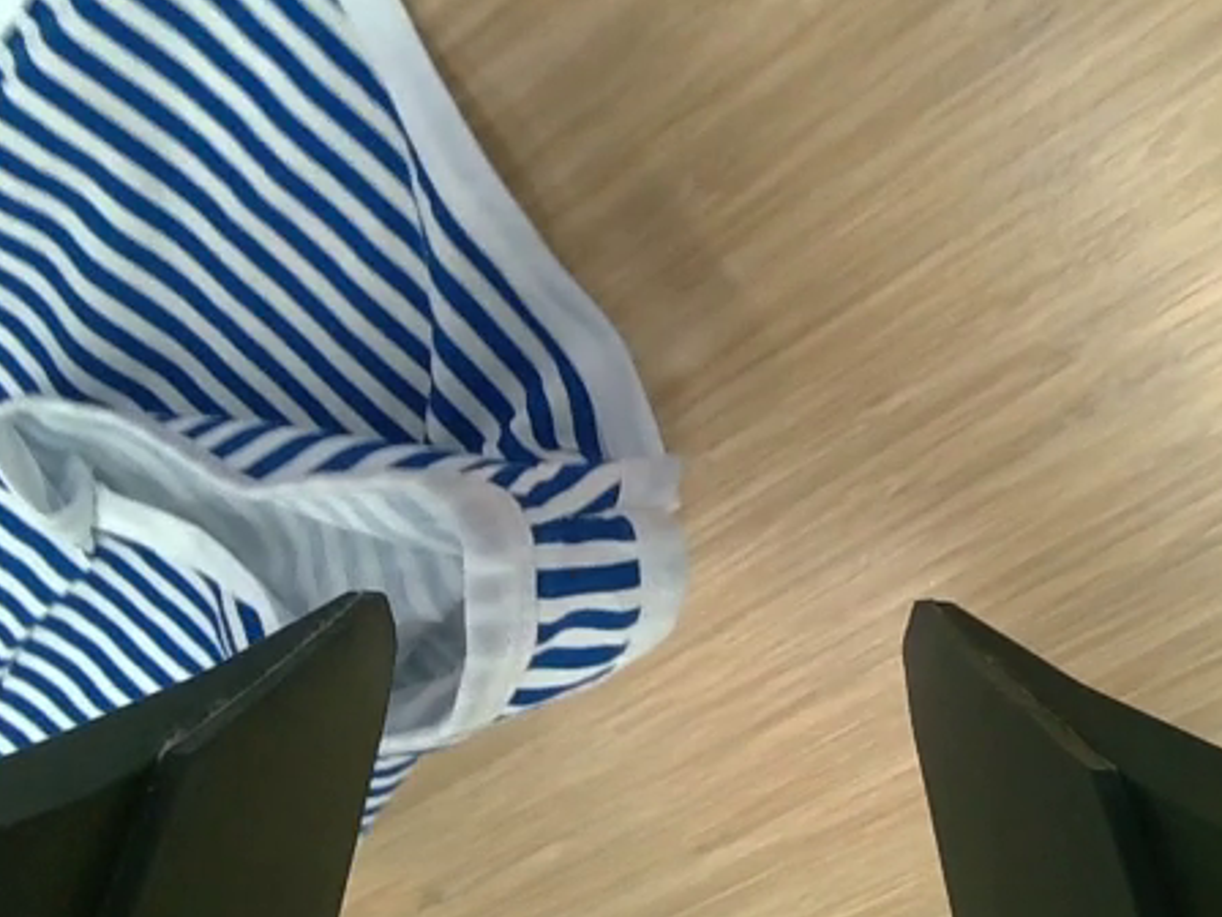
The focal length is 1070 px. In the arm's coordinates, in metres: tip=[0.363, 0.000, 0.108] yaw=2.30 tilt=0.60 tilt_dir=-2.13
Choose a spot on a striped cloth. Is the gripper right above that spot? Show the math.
Striped cloth: at (186, 342)
Going straight down, the gripper lands at: (731, 443)
Offset right in the image ≈ -0.130 m
Offset up in the image ≈ 0.020 m
Image right, in the arm's axes = (cos(yaw), sin(yaw)) = (cos(2.30), sin(2.30)) = (-0.666, 0.746)
Image up, in the arm's axes = (-sin(yaw), cos(yaw)) = (-0.746, -0.666)
Move = offset right * image right + offset up * image up = -0.130 * (-0.666, 0.746) + 0.020 * (-0.746, -0.666) = (0.072, -0.110) m
Target = tip + move = (0.363, 0.000) + (0.072, -0.110) = (0.435, -0.110) m
Distance to move = sqrt(0.072^2 + (-0.110)^2) = 0.131 m
Lined up (within 0.02 m)? 0.131 >= 0.02, so no
